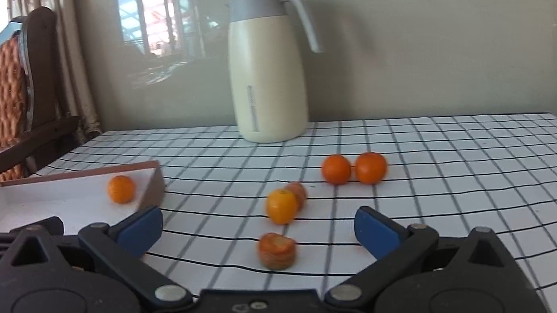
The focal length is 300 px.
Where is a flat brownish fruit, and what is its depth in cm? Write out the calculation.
Position in the image: (277, 251)
Edge pixels: (256, 249), (296, 253)
Span in pixels = sqrt((296 - 256)^2 + (253 - 249)^2) = 40 px
Actual span ≈ 3.4 cm
Distance from the camera = focal length * actual span / span in pixels = 300 * 3.4 / 40 = 25.5 cm
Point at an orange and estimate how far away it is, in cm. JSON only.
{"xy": [121, 189], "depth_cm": 36.9}
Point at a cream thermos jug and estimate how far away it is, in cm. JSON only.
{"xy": [267, 67], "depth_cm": 48.6}
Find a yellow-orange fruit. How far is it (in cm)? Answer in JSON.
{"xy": [281, 206], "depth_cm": 29.4}
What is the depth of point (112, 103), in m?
0.783
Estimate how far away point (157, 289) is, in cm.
5.7
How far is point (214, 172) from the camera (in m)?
0.451
